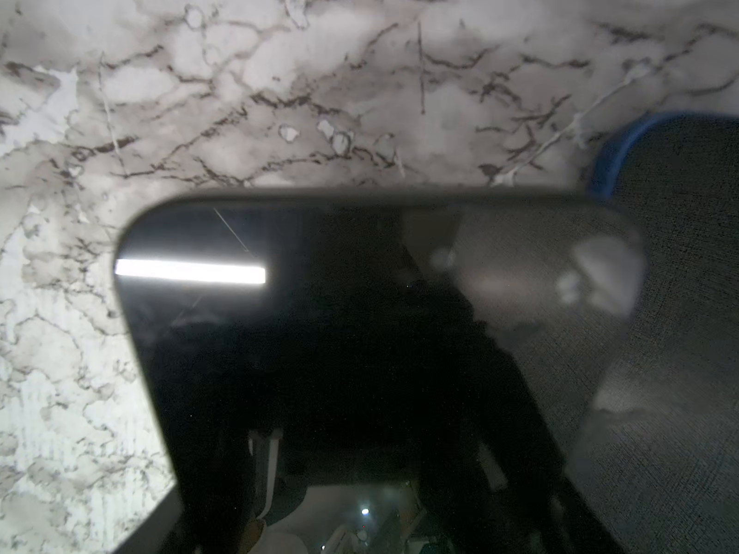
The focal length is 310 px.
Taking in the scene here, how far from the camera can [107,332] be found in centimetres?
9.7

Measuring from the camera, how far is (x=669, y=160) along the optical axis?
2.98 inches

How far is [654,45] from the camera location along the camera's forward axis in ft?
0.26

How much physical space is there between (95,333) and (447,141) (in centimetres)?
12.4

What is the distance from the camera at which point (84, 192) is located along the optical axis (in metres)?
0.09

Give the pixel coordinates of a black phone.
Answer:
[367,312]

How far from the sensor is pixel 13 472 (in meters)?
0.11

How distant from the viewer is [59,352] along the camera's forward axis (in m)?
0.10

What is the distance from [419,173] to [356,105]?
0.078 feet

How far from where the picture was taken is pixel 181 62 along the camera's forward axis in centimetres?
7.6

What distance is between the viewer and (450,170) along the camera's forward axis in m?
0.09

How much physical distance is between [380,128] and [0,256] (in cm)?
12.6

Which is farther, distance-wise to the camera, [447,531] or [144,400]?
[144,400]

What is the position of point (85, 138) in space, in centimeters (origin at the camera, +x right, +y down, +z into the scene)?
(-8.2, -3.7, 8.1)

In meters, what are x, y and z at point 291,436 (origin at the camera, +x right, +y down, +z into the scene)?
(-0.020, 0.038, 0.080)

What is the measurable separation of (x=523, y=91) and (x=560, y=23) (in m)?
0.01
